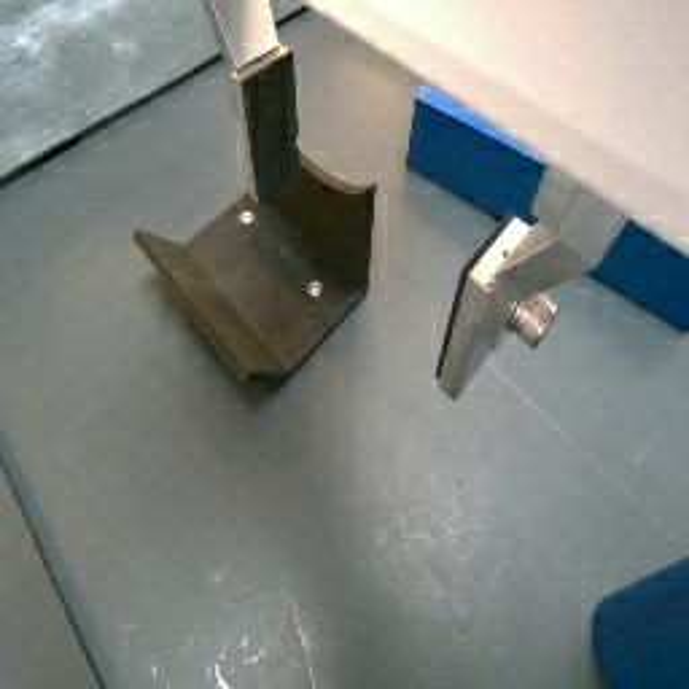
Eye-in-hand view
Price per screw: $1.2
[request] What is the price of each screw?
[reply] $1.2 per screw
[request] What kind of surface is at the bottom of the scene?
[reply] A scratched grey surface
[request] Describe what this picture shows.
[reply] A gripper with two metal fingers is over a scratched grey surface, with a dark curved piece by one finger and blue objects at the right.
[request] Compute the depth of the surface at (577, 579) in camera coordinates. [millimetres] Answer in a sentence.
[reply] The surface at (577, 579) sits 222 mm from the camera.
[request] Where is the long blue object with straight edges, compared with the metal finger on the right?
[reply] It is behind the metal finger on the right.
